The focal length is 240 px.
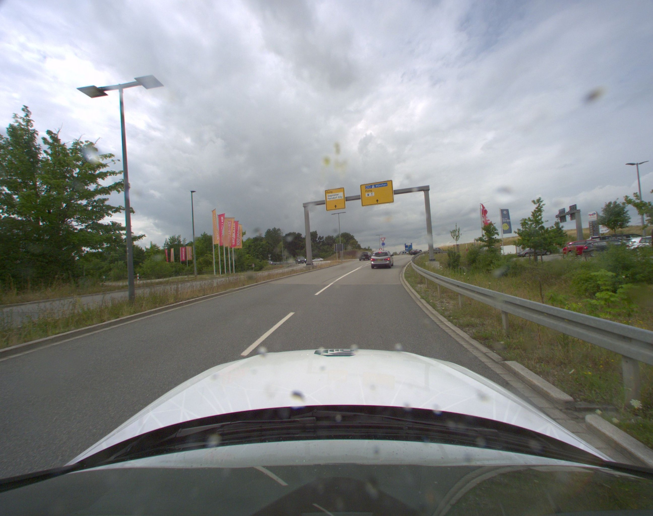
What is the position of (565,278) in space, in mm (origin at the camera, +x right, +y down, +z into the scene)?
(14411, 1342, 15041)

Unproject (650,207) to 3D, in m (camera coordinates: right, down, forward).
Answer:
(12.57, -1.91, 9.60)

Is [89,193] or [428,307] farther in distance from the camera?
[89,193]

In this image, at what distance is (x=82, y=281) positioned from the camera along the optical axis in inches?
468

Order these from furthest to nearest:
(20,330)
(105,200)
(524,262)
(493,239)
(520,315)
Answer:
(493,239), (524,262), (105,200), (20,330), (520,315)

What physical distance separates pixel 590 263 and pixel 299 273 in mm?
17901

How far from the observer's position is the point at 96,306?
675 centimetres

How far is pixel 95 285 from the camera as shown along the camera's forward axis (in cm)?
1253

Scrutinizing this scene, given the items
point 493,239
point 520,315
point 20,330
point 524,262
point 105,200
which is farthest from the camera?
point 493,239

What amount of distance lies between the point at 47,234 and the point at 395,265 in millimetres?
24569

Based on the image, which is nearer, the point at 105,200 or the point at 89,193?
the point at 89,193

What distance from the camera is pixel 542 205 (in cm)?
1850

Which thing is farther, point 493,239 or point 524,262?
point 493,239

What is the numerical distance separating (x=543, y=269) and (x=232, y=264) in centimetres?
4073

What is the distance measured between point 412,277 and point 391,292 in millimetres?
4905

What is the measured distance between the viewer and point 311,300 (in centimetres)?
846

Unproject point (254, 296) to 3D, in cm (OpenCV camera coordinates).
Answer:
(-293, 153, 938)

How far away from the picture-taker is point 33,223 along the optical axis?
499 inches

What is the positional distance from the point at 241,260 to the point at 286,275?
28.9m

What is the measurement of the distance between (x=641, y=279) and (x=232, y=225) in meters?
36.2

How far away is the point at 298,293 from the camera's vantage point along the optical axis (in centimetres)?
1001

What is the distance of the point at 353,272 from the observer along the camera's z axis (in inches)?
770

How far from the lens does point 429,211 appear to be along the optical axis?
2153 centimetres
